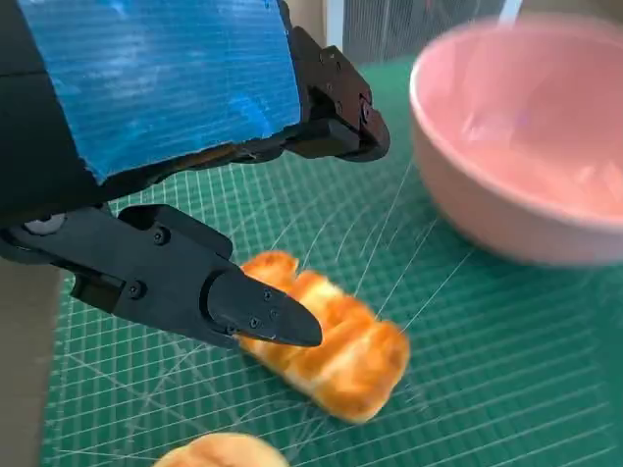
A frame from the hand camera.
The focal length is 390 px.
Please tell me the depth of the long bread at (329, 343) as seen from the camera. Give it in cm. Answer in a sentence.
From the viewpoint of this photo, the long bread at (329, 343) is 19.0 centimetres away.
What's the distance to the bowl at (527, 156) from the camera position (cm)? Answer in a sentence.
The distance from the camera to the bowl at (527, 156) is 32.8 centimetres.
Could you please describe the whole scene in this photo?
A black gripper with blue tape on it reaches in from the left over a green mat marked with lines. Below it is a long, golden-brown bread, with part of a round bread at the bottom edge. A pink bowl stands at the upper right.
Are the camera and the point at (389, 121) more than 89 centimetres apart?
No.
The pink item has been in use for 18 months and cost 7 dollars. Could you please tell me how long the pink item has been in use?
18 months
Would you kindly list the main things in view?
Gripper, bowl, long bread, round bread, mat
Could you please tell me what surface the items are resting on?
They are resting on a green mat marked with pale lines.
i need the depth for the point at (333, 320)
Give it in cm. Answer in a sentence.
The depth at the point at (333, 320) is 19.9 centimetres.
